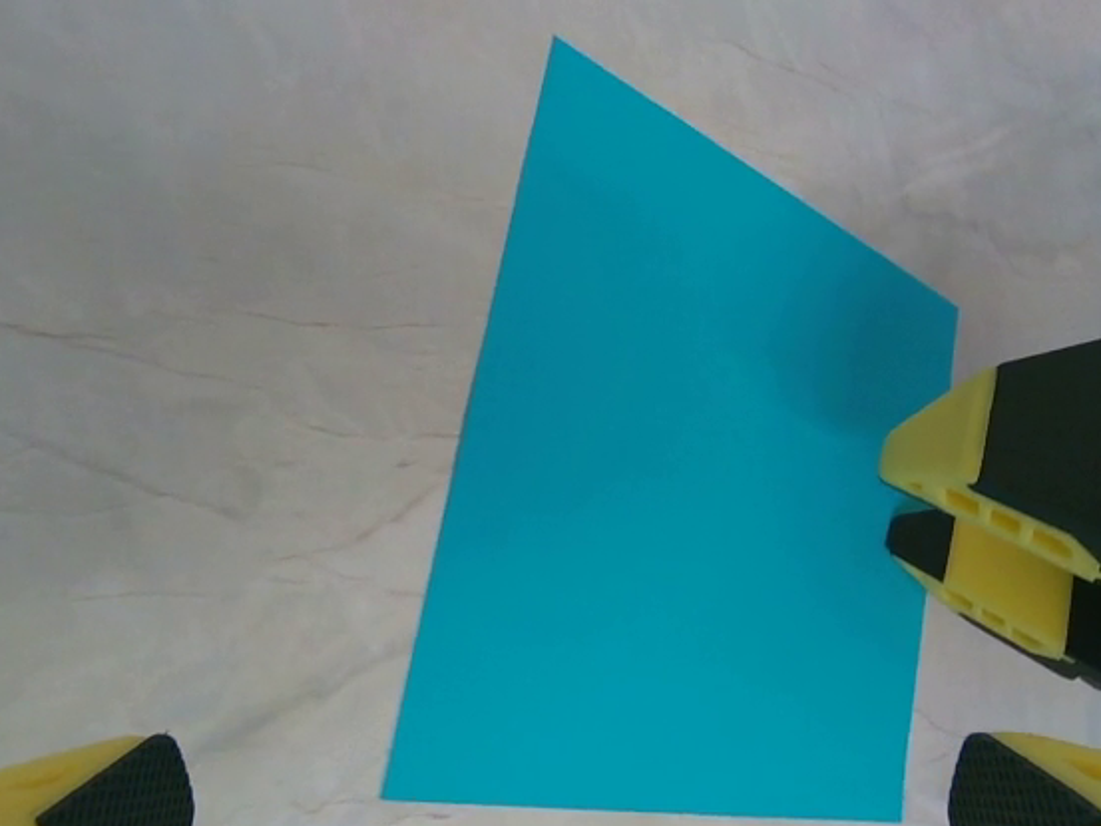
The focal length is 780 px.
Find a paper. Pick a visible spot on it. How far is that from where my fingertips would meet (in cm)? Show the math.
Where the fingertips would meet: at (566, 776), depth: about 9.3 cm
Paper: at (671, 618), depth: about 22.1 cm
Ahead = object depth - fingertip depth = 22.1 - 9.3 = 12.8 cm
Right of the fingertips: about 3.1 cm
Down from the fingertips: about 0.4 cm
Straight-line distance = sqrt(ahead^2 + right^2 + down^2) = sqrt(12.8^2 + 3.1^2 + 0.4^2) = 13.2 cm
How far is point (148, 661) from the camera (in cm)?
14.9
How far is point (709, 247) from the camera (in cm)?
23.5
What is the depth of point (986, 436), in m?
0.197
